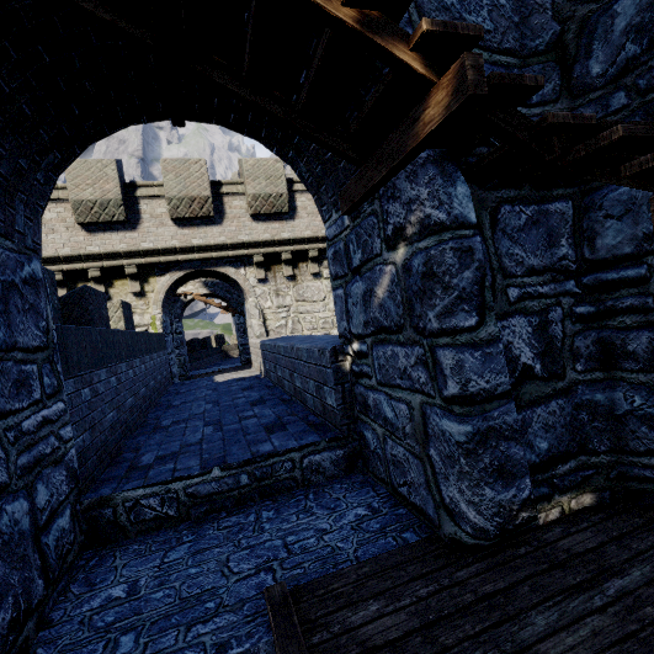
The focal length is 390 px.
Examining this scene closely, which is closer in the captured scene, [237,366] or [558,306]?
[558,306]

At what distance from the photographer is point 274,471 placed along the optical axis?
4292 millimetres

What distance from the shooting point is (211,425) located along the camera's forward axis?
622 cm

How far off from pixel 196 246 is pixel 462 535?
12.4 m

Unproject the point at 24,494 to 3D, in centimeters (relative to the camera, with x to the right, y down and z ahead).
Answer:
(-208, 116, 286)

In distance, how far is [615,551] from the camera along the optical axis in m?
2.50

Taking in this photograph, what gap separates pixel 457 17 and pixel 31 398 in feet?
14.2

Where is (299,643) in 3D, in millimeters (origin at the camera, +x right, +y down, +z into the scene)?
(-144, 1761, 2215)

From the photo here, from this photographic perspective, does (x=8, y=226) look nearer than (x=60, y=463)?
Yes

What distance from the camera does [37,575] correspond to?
287cm

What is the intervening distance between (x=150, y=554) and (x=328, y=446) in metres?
1.91

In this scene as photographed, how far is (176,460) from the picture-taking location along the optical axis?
4723 millimetres

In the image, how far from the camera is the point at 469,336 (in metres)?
2.52

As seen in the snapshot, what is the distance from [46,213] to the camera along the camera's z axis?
477 inches

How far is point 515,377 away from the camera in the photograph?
9.55ft

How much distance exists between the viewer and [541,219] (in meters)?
3.02

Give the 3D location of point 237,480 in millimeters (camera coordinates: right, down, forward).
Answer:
(-926, 1605, 4185)

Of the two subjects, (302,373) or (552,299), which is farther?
(302,373)

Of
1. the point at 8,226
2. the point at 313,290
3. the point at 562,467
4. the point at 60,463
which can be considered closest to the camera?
the point at 562,467

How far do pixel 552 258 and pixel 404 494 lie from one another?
7.83 feet

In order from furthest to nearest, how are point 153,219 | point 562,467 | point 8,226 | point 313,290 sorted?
point 313,290
point 153,219
point 8,226
point 562,467

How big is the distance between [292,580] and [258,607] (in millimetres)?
298

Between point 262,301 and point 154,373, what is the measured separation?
17.2 feet
